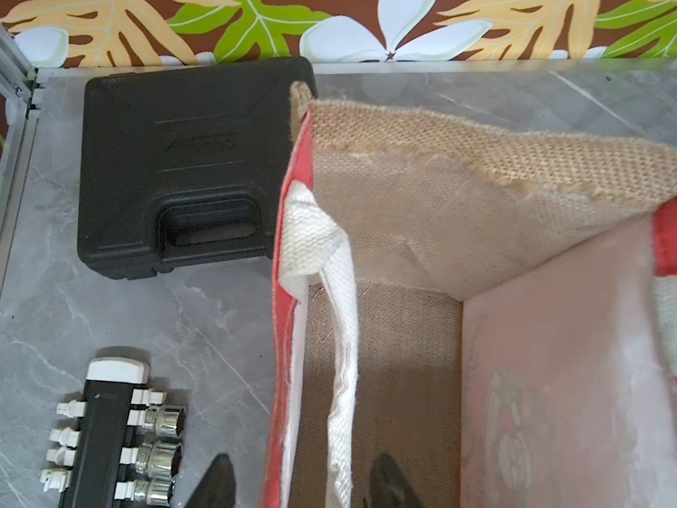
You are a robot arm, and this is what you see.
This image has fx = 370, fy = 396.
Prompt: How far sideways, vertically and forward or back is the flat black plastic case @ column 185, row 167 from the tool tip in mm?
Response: 105 mm to the left / 9 mm up / 279 mm forward.

